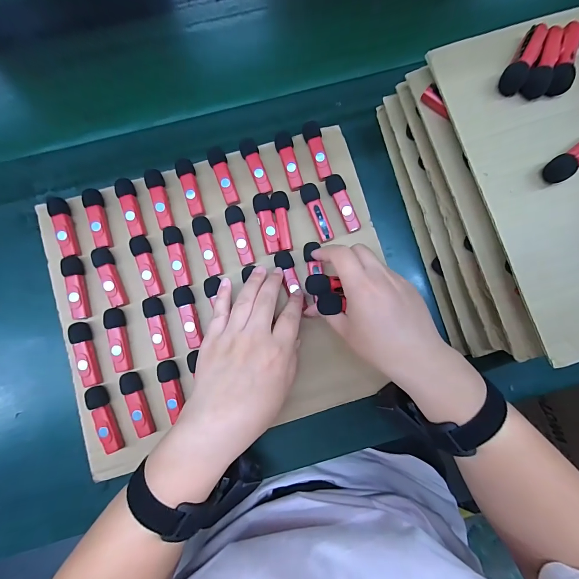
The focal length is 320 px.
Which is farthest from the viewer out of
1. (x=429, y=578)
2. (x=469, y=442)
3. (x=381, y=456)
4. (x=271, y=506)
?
(x=381, y=456)

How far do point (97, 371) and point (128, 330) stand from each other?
50mm

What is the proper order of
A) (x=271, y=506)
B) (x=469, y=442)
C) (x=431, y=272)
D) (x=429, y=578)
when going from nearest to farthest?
(x=429, y=578) → (x=469, y=442) → (x=271, y=506) → (x=431, y=272)

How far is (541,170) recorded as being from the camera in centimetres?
27.4

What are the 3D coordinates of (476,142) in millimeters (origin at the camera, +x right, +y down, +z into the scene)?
(162, -127, 276)

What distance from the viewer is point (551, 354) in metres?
0.261

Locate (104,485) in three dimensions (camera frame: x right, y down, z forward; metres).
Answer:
(-0.187, 0.197, 0.320)

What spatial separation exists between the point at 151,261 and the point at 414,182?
0.293 m

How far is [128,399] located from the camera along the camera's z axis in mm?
313

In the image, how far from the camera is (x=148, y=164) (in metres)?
0.379

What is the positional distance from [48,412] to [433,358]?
0.380 m

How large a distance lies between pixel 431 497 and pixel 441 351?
0.251 m

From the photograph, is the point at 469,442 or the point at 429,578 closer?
the point at 429,578

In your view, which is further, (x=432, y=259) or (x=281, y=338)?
(x=432, y=259)

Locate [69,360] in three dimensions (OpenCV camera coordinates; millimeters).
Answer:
(-230, 74, 333)

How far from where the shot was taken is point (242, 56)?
1.367 ft

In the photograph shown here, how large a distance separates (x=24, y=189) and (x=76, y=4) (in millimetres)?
297

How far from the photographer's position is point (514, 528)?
9.91 inches

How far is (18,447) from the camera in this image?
12.81 inches

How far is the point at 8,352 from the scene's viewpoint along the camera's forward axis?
1.110 ft

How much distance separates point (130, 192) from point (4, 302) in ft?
0.581

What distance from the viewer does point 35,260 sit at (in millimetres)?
342
